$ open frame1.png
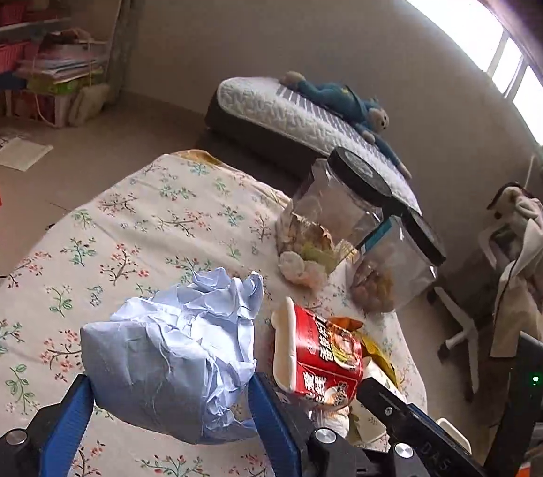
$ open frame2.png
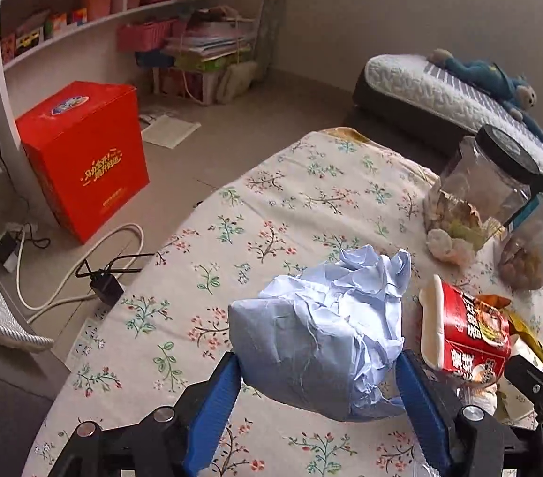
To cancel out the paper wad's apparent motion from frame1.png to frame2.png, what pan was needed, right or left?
Right.
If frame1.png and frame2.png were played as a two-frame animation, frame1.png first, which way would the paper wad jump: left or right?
Right.
